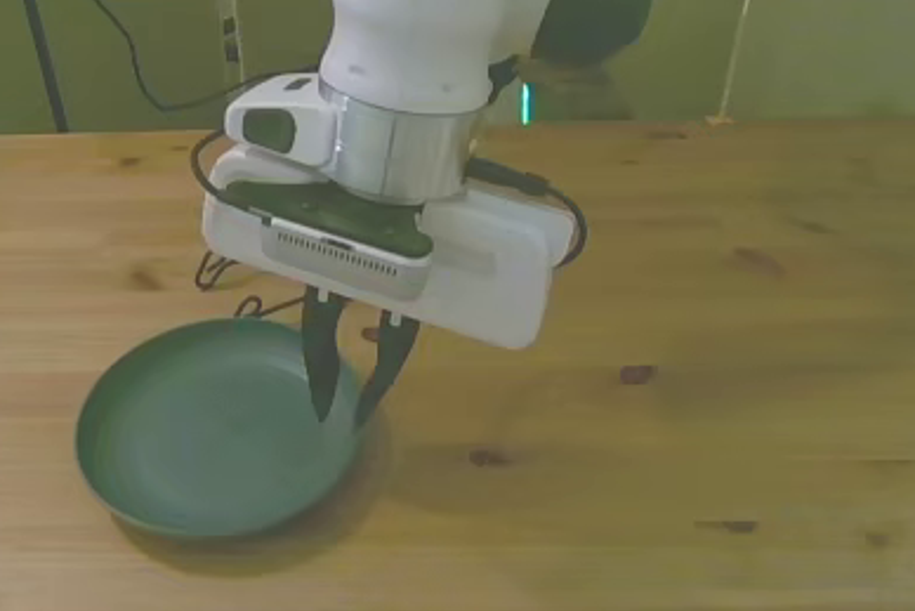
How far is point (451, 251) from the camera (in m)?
0.48
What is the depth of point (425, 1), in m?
0.41
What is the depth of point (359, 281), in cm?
50.1
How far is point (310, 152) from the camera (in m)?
0.46
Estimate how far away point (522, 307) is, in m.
0.47
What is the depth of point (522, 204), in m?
0.47
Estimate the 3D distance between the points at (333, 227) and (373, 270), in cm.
3.2
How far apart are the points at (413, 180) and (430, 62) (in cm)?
5.9
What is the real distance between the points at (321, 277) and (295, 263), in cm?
1.7
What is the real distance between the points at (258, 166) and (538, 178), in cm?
14.9
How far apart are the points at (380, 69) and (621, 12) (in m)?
0.14
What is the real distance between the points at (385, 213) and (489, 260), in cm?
5.9
